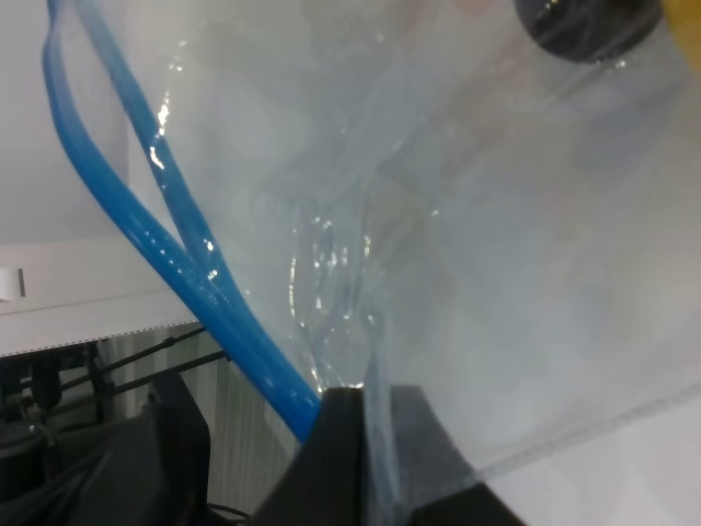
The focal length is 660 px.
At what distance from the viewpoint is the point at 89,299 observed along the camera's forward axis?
982 mm

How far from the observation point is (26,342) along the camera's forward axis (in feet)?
3.202

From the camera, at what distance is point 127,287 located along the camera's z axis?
994mm

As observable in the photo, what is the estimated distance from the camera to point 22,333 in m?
0.968

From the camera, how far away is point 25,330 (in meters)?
0.968

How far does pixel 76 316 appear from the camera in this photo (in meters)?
0.989

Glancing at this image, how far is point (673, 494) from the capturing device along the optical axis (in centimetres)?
9.9
